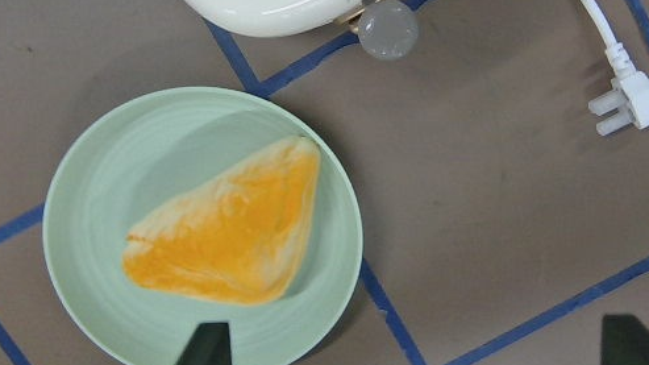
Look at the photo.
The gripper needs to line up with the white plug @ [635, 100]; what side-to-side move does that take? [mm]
right: 154

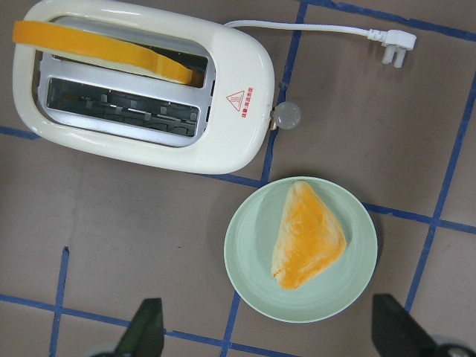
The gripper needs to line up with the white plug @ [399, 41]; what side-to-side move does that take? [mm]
right: 177

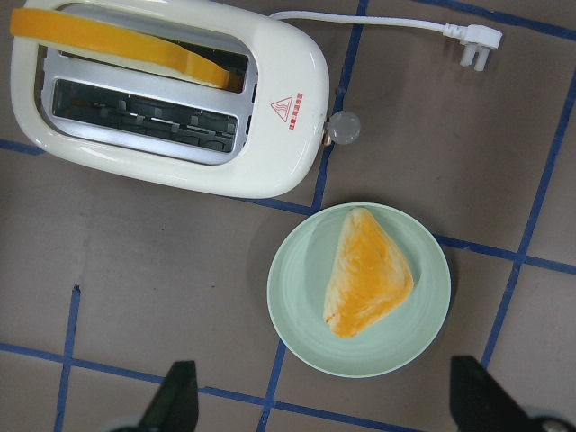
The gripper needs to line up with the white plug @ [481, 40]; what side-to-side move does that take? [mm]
right: 174

